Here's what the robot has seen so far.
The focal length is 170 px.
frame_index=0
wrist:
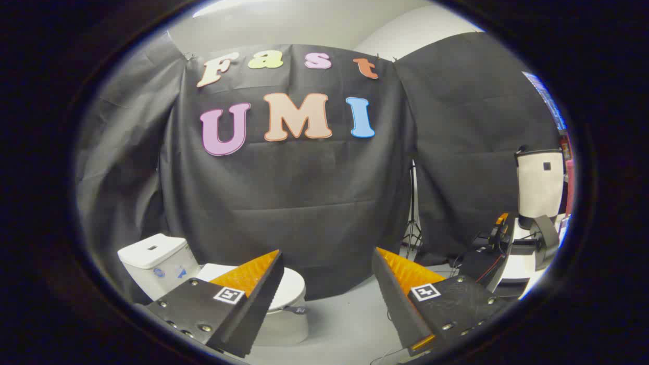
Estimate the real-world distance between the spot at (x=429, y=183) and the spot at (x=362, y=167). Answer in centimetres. Approx. 46.4 centimeters
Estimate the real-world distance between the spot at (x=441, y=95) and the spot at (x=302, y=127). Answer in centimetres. Approx. 95.6 centimeters
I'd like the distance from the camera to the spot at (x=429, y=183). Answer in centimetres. Approx. 94.0 centimeters
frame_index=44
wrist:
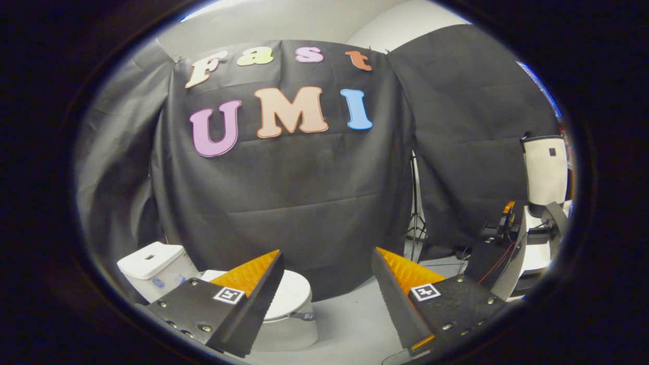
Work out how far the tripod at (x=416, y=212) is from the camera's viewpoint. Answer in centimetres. Approx. 98.3 centimeters
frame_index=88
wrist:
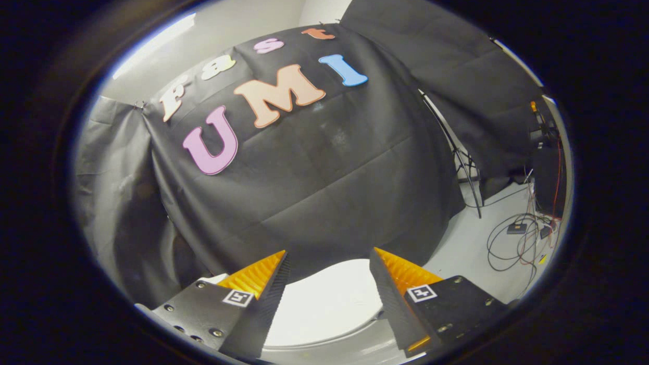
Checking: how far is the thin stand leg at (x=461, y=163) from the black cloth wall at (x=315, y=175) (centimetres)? Approx. 85.2 centimeters
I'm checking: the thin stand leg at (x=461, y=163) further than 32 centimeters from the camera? Yes
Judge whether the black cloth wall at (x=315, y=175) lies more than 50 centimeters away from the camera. Yes
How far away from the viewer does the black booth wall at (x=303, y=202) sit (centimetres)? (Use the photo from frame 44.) Approx. 82.0 centimeters
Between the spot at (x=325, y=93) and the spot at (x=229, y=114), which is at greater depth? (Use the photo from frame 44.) The spot at (x=325, y=93)
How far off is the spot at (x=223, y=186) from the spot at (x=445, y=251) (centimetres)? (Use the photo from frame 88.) Approx. 119.0 centimeters
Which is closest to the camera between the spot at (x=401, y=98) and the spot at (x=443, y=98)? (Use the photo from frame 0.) The spot at (x=443, y=98)
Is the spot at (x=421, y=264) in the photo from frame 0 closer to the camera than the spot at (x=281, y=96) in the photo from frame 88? No
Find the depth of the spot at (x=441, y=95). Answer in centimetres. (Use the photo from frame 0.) Approx. 79.2 centimeters
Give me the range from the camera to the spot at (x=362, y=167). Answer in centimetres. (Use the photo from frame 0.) Approx. 91.9 centimeters
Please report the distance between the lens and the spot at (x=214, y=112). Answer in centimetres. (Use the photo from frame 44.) Approx. 70.3 centimeters
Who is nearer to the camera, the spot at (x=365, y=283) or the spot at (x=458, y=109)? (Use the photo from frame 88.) The spot at (x=365, y=283)
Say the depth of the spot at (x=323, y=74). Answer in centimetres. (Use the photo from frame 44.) Approx. 84.0 centimeters
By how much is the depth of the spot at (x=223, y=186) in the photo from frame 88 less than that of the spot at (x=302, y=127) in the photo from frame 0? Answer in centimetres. 14.7 centimeters
